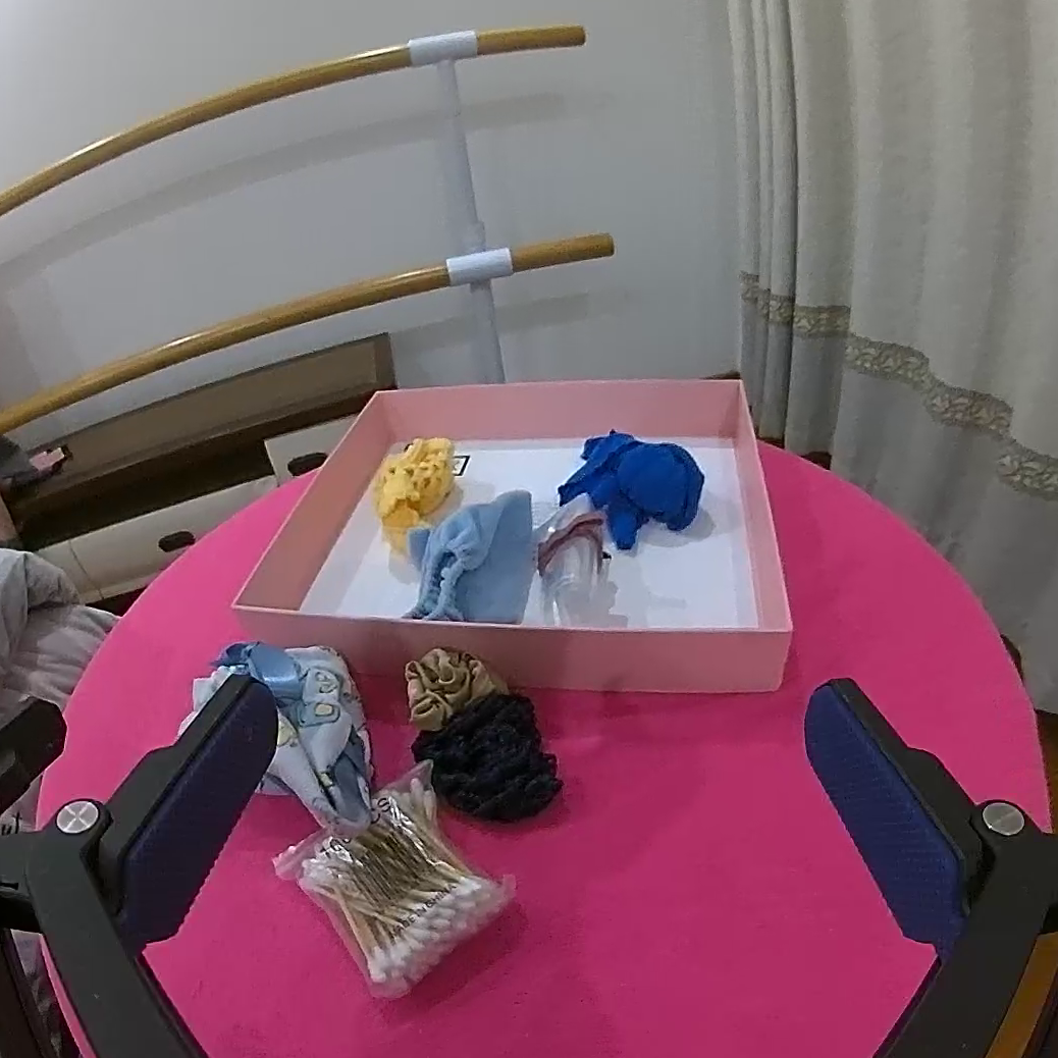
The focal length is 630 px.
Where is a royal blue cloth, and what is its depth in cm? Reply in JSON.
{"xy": [632, 479], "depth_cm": 38.7}
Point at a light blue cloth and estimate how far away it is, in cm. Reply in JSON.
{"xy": [473, 562], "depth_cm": 33.3}
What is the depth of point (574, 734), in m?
0.287
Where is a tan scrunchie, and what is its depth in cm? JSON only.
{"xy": [444, 677], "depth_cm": 28.3}
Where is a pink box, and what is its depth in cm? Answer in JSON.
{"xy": [699, 658], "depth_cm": 27.8}
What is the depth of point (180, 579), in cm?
41.7
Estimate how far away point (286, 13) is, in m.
1.005
